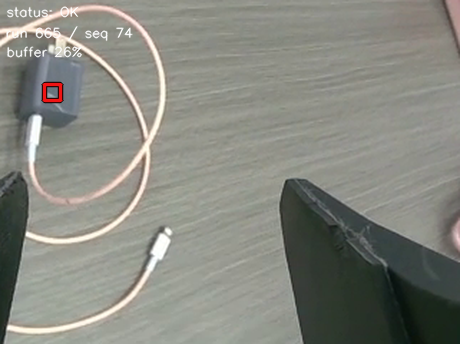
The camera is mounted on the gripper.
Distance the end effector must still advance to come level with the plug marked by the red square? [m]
0.128 metres

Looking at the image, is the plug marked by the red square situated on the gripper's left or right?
Left

